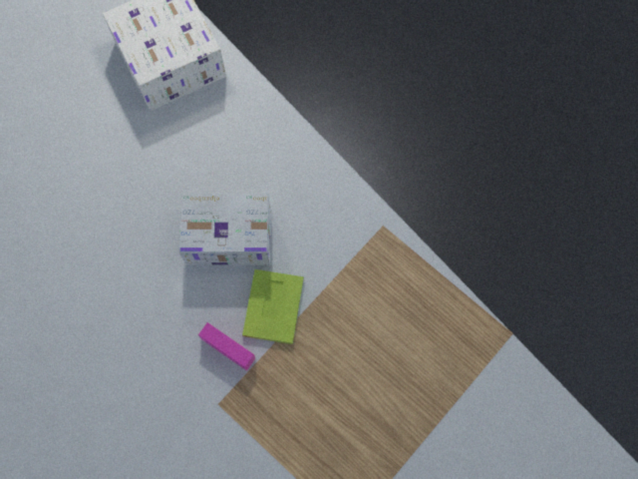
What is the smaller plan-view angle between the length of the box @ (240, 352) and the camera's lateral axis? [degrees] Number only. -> 34
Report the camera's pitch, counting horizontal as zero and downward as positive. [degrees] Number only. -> 72
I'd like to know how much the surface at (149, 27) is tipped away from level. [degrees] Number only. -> 0
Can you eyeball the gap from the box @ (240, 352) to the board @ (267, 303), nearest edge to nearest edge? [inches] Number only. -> 0.6
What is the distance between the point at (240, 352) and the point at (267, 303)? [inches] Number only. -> 3.5
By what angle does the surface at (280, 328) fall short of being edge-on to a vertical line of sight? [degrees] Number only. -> 90
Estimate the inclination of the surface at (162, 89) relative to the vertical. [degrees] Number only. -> 0
